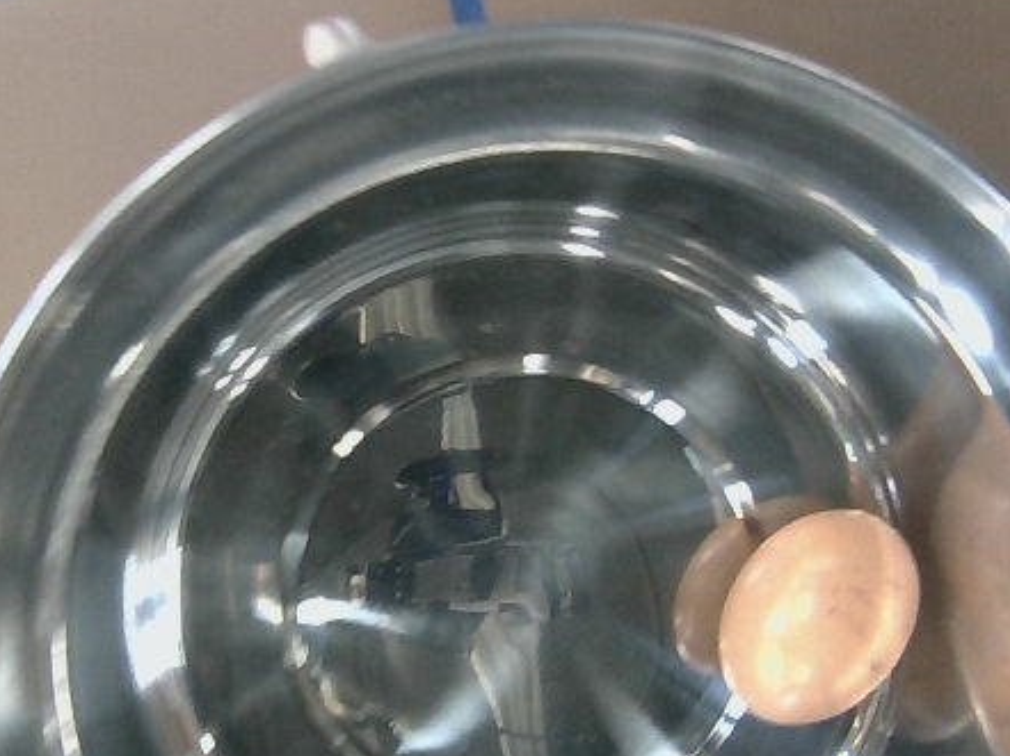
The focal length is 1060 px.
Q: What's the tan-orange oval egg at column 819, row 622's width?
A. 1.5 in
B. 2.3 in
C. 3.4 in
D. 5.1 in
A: B
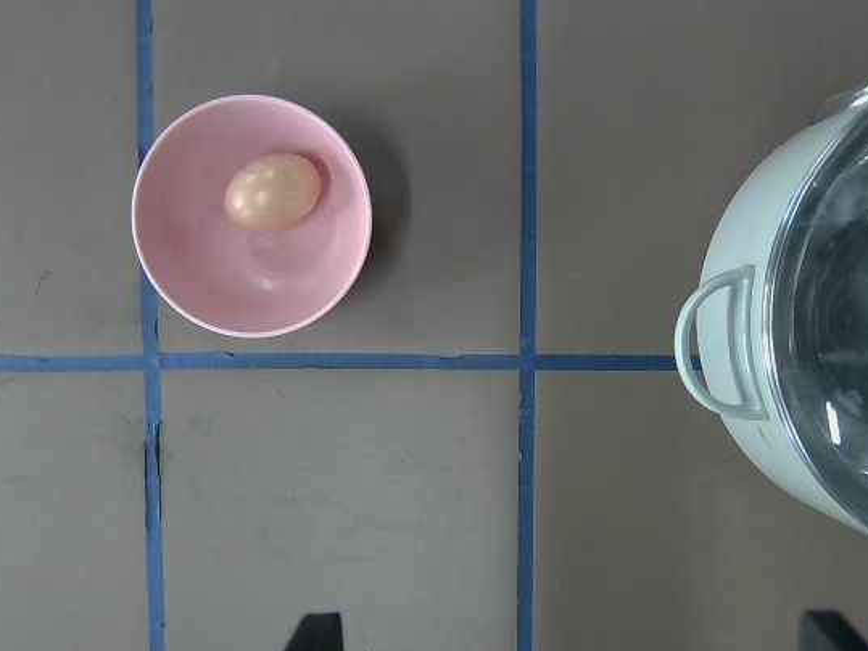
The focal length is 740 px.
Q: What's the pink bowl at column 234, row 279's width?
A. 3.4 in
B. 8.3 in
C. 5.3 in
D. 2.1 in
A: C
